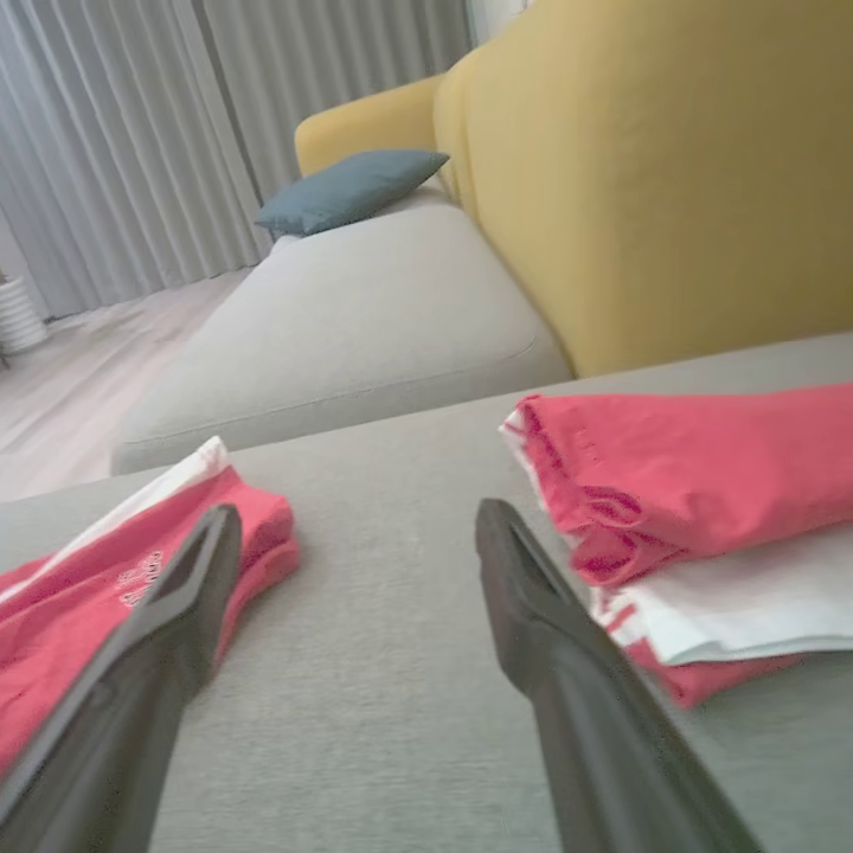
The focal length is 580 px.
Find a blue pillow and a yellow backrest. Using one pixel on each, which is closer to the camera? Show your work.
Blue pillow: at (341, 193), depth ~ 159.8 cm
Yellow backrest: at (714, 152), depth ~ 43.9 cm
Depths: 43.9 < 159.8
Closer: yellow backrest
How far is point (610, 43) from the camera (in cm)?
43.8
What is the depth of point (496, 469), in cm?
33.9
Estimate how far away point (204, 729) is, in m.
0.240
